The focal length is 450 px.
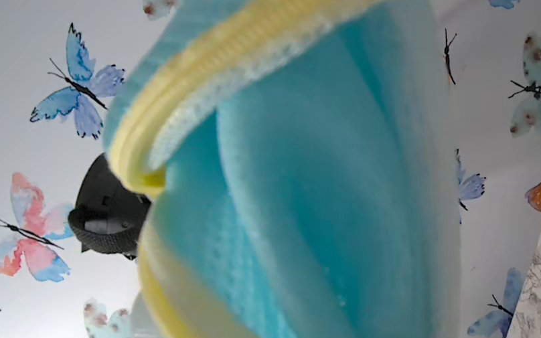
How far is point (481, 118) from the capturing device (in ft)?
2.156

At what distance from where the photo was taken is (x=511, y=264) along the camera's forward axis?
0.685 metres

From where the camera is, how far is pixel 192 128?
3.06 inches

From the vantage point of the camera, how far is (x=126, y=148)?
8.4 cm

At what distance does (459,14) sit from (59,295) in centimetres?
71.8

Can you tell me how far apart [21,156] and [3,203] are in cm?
7.0

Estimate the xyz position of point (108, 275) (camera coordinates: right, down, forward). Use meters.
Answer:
(-0.229, 0.155, 0.785)

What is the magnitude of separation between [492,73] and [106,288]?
2.192 feet

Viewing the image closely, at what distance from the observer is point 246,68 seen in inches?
2.64

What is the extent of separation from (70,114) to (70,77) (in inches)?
1.81

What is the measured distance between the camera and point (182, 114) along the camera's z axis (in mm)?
75

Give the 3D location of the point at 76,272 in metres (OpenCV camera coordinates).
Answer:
(-0.271, 0.150, 0.792)

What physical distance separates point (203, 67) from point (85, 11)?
71.8 centimetres

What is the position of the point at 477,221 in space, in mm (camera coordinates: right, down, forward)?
(339, 78, 685)

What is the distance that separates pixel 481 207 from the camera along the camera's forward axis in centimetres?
68.0

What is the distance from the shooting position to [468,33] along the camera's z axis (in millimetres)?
641

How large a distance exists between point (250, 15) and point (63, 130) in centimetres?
75.0

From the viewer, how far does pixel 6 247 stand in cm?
80.2
